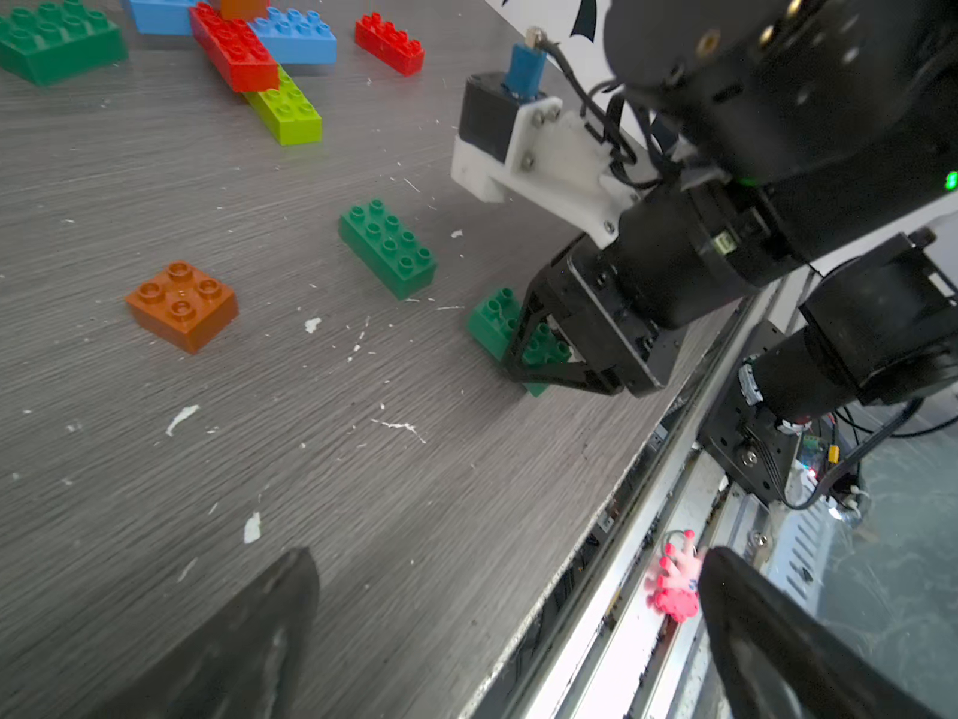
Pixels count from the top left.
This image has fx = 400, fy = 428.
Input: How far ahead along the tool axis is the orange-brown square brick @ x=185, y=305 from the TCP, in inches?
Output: 5 in
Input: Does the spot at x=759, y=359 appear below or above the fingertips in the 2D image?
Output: above
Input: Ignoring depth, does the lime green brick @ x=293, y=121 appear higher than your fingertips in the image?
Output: yes
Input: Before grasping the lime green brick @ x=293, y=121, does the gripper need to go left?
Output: yes
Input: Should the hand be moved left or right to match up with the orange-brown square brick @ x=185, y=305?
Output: left
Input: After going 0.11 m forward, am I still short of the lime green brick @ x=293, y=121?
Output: yes
